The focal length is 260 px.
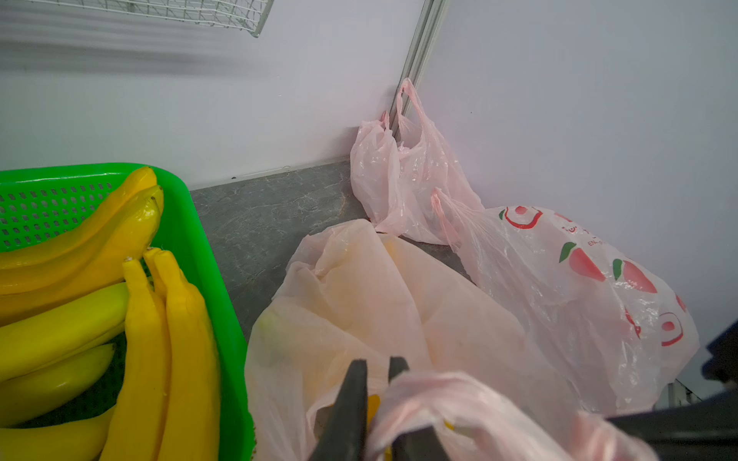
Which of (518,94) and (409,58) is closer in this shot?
(518,94)

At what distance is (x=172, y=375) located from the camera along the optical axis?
0.197 meters

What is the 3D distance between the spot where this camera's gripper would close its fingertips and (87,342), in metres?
0.254

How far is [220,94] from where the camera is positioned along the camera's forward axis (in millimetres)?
421

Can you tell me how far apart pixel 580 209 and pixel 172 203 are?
26.53 inches

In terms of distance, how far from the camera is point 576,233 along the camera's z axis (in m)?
0.397

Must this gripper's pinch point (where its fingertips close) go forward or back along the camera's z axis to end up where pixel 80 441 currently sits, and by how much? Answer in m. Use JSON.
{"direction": "forward", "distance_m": 0.075}

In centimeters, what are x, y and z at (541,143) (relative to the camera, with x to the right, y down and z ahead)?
(34.2, -15.8, 52.5)

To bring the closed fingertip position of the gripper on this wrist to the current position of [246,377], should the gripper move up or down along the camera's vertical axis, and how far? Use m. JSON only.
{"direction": "down", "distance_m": 0.053}

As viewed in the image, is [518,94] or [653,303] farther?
[518,94]

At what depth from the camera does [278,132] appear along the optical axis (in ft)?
1.731

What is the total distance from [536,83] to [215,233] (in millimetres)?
635

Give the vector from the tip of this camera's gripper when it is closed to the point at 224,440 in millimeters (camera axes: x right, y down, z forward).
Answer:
(-116, 106, 108)

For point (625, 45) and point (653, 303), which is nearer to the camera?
point (653, 303)

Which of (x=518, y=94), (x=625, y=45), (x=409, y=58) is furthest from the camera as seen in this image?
(x=409, y=58)

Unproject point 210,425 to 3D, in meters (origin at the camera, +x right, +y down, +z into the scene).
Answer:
(-0.112, 0.128, 0.179)

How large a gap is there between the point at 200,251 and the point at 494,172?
58.8 centimetres

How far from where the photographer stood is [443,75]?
0.624 meters

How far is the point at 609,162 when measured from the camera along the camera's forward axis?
463mm

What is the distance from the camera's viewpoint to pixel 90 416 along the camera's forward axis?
225 millimetres

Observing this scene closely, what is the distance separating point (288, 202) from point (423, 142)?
0.337m

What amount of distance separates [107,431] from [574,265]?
0.513 meters

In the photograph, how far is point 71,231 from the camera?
29.4 centimetres

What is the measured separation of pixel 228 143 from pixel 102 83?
16.7cm

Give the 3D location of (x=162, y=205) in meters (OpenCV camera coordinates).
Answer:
(-0.224, -0.022, 0.276)

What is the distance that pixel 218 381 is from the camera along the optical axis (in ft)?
0.683

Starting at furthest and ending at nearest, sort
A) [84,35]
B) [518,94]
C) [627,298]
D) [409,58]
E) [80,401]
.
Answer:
1. [409,58]
2. [518,94]
3. [627,298]
4. [84,35]
5. [80,401]
